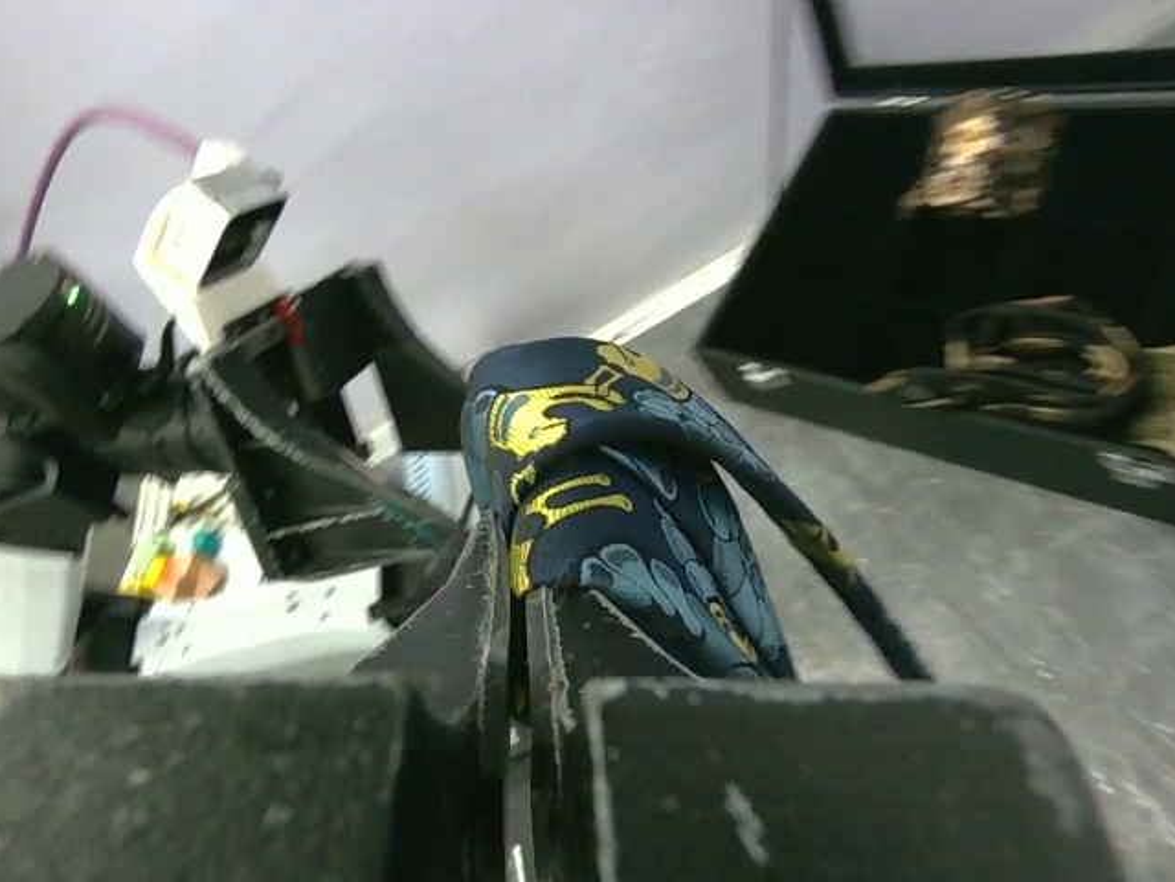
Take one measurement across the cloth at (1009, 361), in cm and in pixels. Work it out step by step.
Physical size ≈ 6.2 cm
Endpoints: (1003, 413), (1018, 302)
Apparent size = √((1018 - 1003)² + (413 - 302)²) = 112 px
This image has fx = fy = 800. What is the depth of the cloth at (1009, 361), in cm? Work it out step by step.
Distance from the camera = focal length · physical size / apparent size = 800 · 6.2 / 112 = 44.3 cm
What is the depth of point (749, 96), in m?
0.657
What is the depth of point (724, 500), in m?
0.140
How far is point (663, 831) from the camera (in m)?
0.031
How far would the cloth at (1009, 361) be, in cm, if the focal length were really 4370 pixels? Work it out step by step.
Distance from the camera = focal length · physical size / apparent size = 4370 · 6.2 / 112 = 241.9 cm
